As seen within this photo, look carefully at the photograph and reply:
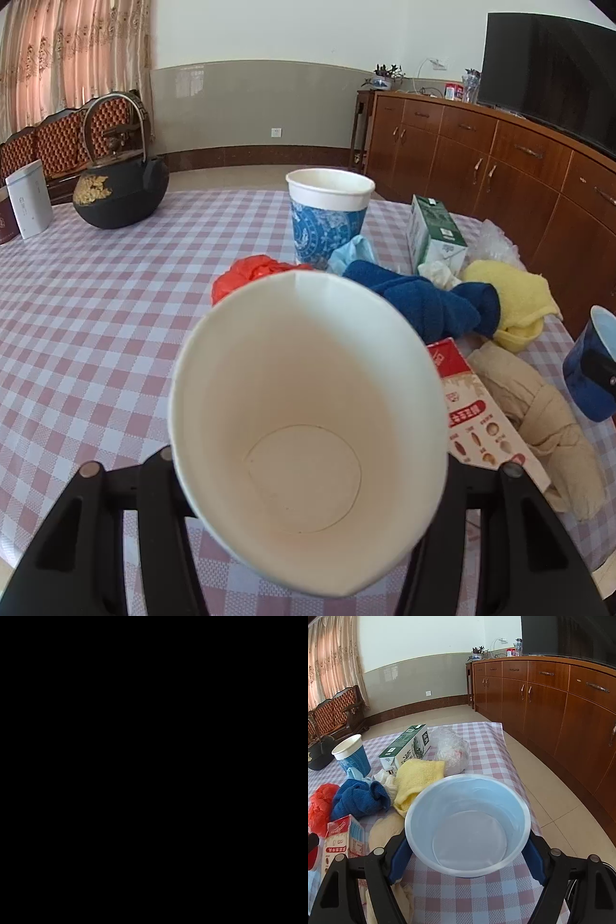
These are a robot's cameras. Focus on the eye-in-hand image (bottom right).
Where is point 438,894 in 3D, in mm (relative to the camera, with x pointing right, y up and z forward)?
(-23, -116, 103)

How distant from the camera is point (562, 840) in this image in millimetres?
525

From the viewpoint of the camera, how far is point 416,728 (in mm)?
293

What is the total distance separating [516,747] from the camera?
46.76 inches

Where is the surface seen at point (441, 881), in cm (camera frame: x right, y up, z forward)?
(-2.1, -10.7, 11.4)

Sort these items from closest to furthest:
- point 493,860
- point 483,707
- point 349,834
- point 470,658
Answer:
point 493,860
point 349,834
point 483,707
point 470,658

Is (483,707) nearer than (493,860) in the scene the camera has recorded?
No

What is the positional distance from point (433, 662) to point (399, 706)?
0.937 metres

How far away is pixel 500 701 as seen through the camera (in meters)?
1.355

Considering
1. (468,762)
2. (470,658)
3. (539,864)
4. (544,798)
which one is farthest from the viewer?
(470,658)

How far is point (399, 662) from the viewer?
1778mm

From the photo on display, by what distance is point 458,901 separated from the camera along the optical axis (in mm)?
96

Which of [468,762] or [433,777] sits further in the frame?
[468,762]

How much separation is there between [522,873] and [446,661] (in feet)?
8.728

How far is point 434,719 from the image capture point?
196.2 cm

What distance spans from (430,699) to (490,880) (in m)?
2.614

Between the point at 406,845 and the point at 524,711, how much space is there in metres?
1.216

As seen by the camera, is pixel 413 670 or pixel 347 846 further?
pixel 413 670

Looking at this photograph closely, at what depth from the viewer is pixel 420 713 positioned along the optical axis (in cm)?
232.9

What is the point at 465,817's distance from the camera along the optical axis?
0.135 m

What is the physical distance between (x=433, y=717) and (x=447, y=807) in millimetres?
2109

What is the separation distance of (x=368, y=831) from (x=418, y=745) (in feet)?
0.586

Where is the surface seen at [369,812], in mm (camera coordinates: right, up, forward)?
(-124, -55, 166)
